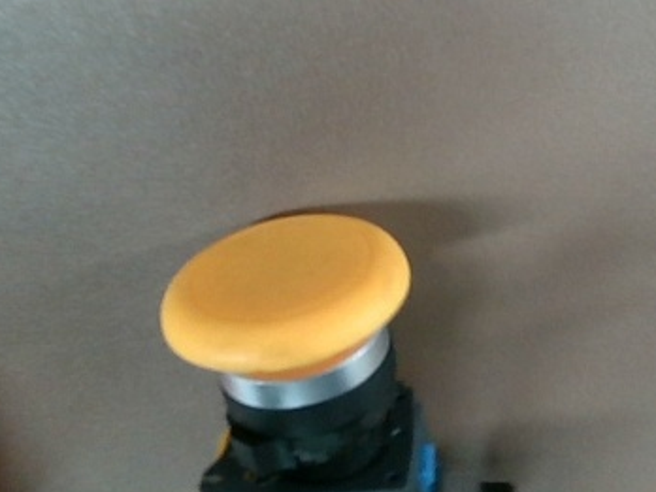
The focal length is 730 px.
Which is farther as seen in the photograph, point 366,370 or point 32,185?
point 32,185

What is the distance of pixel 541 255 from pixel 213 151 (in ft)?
0.20

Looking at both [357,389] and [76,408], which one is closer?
[357,389]

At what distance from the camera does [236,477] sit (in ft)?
0.41

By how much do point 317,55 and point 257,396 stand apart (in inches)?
2.15

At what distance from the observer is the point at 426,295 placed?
136mm

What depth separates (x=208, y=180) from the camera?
131 millimetres

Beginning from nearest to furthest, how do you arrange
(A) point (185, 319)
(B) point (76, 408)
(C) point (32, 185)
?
(A) point (185, 319), (C) point (32, 185), (B) point (76, 408)

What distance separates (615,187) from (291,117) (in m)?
0.06

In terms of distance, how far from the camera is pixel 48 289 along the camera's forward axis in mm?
146

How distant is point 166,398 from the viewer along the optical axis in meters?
0.15

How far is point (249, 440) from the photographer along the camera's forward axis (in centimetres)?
11.7

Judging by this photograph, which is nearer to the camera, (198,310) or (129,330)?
(198,310)

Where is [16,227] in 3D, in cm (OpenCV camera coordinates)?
(-5.6, -0.3, 14.1)

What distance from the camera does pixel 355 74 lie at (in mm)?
119

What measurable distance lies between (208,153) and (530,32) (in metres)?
0.06

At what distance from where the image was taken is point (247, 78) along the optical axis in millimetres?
122

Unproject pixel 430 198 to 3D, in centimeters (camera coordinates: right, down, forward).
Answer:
(1.8, -0.8, 12.7)

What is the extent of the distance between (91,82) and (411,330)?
0.07m

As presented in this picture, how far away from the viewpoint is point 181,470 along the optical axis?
0.533ft

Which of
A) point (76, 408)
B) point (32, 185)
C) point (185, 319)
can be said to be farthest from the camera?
point (76, 408)

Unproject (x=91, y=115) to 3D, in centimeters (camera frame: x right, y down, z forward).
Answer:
(-3.9, -2.2, 12.9)

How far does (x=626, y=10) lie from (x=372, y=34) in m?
0.04
